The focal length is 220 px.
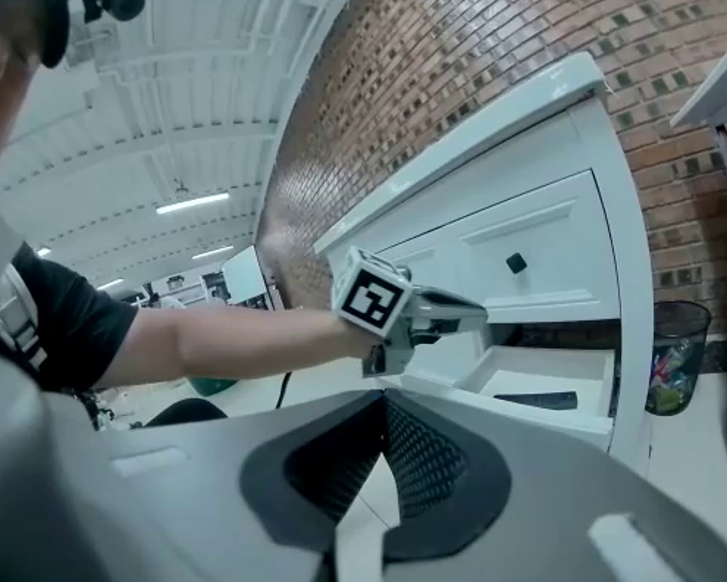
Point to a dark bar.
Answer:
(533,399)

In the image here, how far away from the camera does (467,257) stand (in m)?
0.406

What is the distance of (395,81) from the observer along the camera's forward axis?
0.878m

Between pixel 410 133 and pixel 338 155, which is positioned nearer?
pixel 410 133

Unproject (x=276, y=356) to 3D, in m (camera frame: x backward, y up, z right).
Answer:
(-0.252, -0.077, -0.103)

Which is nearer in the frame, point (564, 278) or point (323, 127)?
point (564, 278)

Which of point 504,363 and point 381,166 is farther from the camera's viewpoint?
point 381,166

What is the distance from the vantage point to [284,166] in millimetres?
2583

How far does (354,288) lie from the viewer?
22.7cm

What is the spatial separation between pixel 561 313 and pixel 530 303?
56 millimetres

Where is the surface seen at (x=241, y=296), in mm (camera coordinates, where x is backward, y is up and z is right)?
(-3729, -102, -2172)

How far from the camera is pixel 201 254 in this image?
14.721 feet

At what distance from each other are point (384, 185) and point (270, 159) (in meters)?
3.251

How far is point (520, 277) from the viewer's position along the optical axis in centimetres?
33.0

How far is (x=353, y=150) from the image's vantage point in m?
1.355

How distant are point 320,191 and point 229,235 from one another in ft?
12.324

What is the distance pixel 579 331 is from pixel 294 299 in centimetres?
375.9

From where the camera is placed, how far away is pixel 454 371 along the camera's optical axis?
54.1 cm
